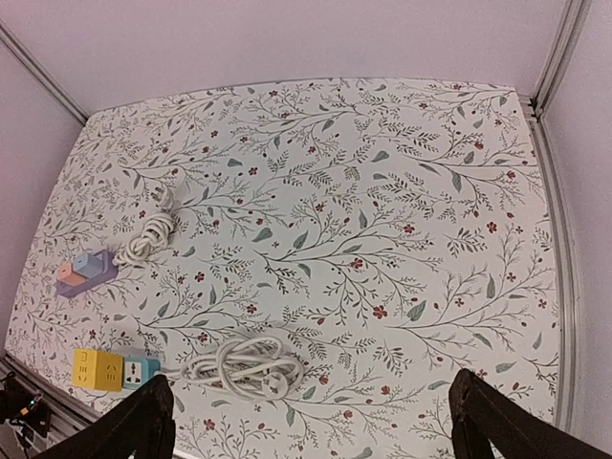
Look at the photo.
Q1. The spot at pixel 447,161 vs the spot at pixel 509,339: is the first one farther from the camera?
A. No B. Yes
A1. B.

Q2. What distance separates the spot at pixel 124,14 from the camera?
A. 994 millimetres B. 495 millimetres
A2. B.

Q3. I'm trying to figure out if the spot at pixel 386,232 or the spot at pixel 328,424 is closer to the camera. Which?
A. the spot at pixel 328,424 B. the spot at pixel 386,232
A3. A.

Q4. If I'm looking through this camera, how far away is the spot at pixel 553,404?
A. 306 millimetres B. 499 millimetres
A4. A.

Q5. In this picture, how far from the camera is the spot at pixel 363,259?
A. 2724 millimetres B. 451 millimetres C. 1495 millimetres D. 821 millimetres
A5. B.

